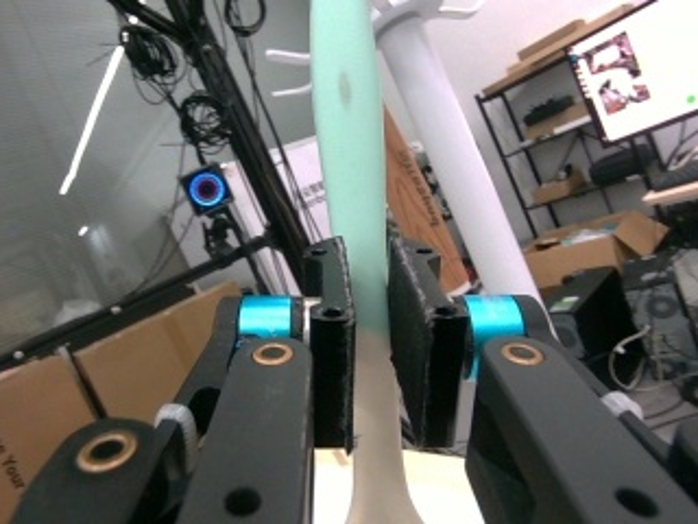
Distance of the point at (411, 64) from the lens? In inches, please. Close to 7.3 in.
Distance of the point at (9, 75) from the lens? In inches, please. Close to 99.3 in.
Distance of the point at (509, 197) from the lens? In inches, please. Close to 127.8 in.
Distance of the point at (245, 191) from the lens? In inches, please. Close to 69.7 in.
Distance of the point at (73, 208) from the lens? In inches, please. Close to 101.9 in.
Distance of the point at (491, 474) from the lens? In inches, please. Close to 2.7 in.
